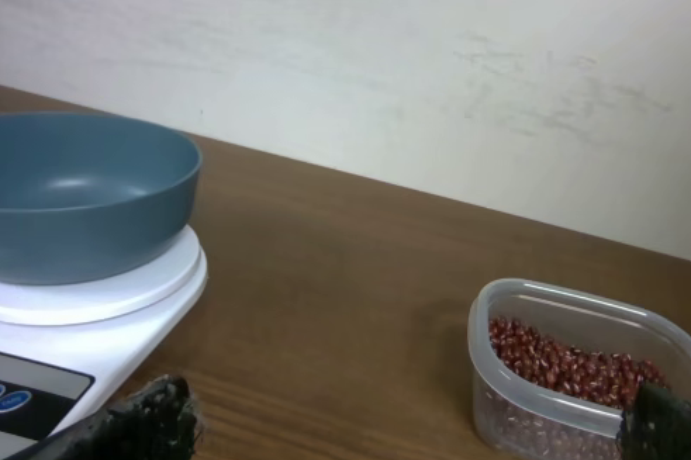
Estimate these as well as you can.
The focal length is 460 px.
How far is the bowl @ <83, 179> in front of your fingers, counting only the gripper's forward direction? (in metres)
0.281
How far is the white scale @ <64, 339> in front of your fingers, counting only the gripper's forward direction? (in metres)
0.145
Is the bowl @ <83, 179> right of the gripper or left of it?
left
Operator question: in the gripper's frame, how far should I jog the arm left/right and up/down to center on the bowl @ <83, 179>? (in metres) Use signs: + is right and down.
(-0.272, 0.041)
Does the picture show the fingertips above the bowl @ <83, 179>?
no
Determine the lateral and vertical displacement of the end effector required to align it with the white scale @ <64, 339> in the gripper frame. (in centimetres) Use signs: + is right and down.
(-20.9, 9.6)
